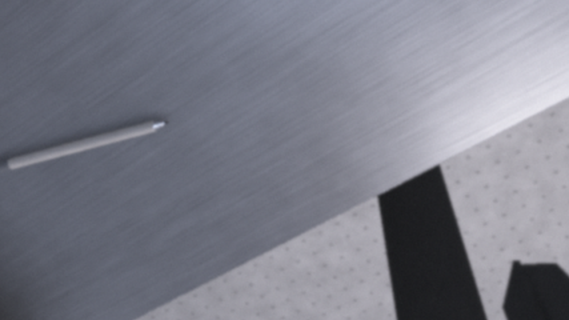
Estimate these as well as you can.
spatial distance the point at column 199, row 244 to the pen located at column 77, row 146 = 12.9 cm
depth to the pen located at column 77, row 146 = 48.8 cm
the point at column 507, row 312 depth (from camera) = 11.6 cm
measured depth of the point at column 535, row 256 = 178.3 cm
the point at column 127, row 14 depth value = 43.9 cm
the point at column 199, row 244 z distance from camera = 54.7 cm
